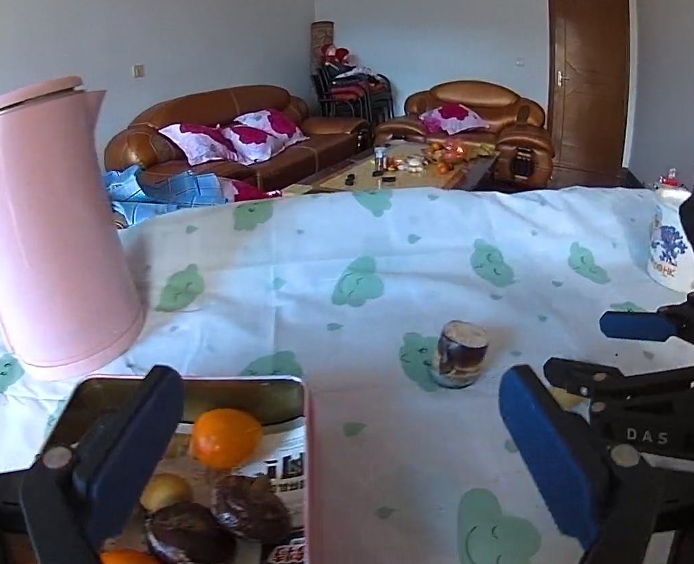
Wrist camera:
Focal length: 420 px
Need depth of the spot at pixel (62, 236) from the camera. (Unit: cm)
25.6

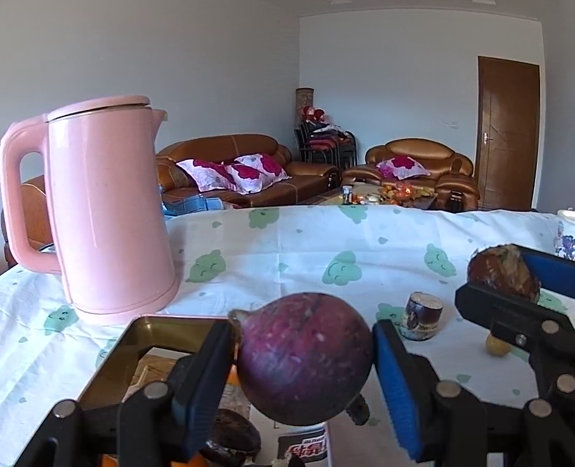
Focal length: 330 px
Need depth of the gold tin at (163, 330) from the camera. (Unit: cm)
24.5

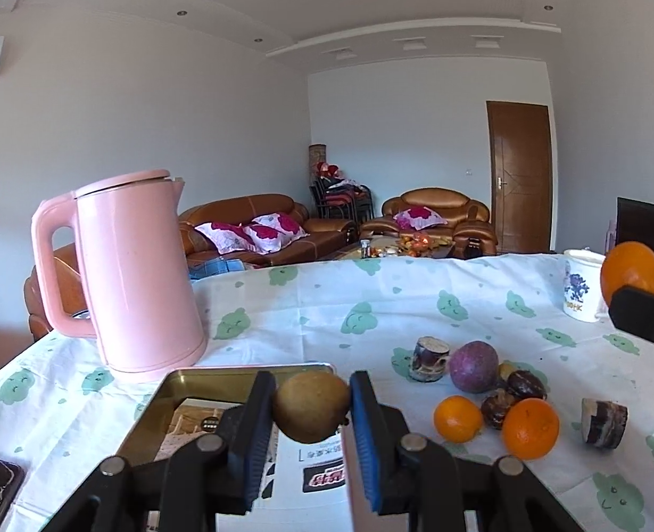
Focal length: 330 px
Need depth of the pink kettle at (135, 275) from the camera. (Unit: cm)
30.0

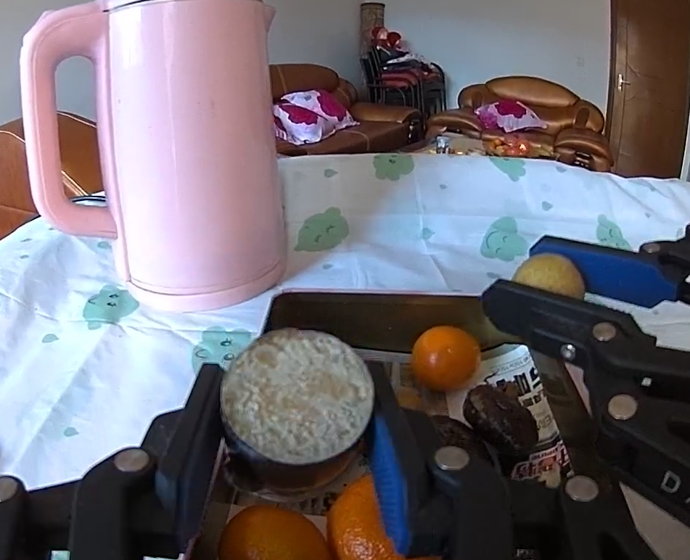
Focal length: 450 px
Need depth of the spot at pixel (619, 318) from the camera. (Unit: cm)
10.6

